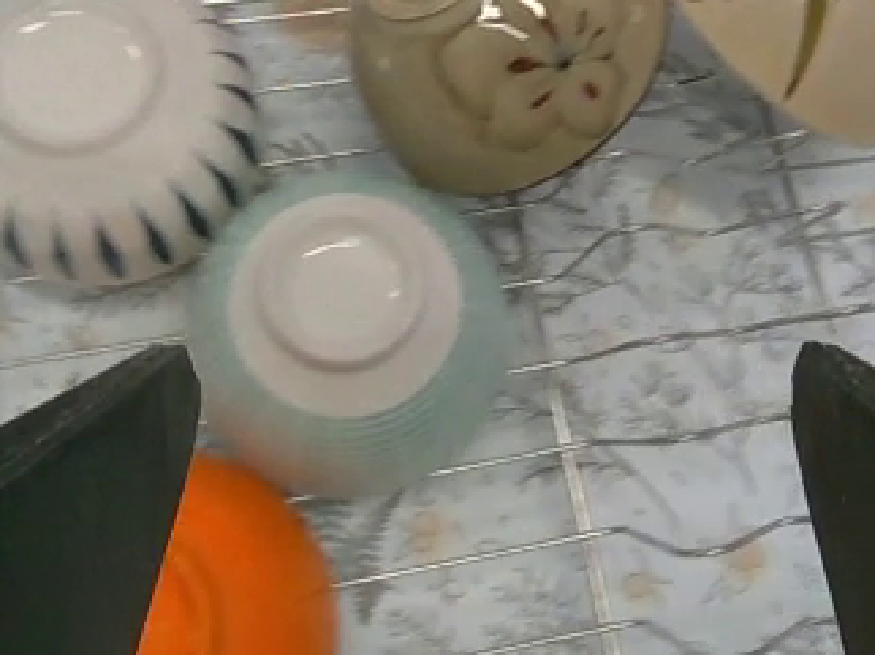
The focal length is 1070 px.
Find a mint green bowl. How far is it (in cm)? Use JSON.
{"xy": [346, 303], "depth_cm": 31.3}
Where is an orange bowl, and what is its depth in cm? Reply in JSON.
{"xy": [237, 653], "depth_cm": 28.4}
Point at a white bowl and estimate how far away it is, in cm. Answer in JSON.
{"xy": [93, 96], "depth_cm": 33.0}
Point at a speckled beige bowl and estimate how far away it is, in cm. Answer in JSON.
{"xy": [509, 28], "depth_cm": 31.5}
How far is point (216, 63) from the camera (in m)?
0.351
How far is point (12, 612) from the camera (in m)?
0.095
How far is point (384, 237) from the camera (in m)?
0.320
